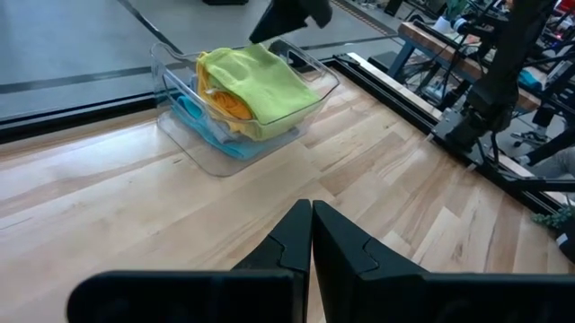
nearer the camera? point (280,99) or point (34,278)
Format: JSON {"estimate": "point (34,278)"}
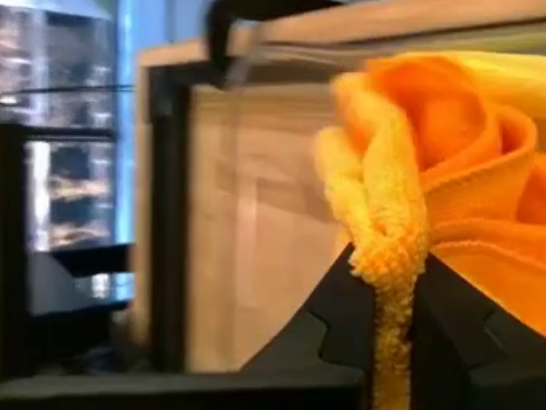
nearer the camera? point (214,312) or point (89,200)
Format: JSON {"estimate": "point (214,312)"}
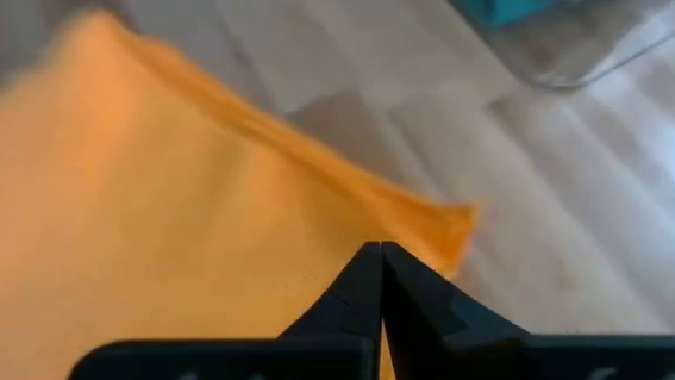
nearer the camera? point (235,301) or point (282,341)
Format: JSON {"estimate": "point (282,341)"}
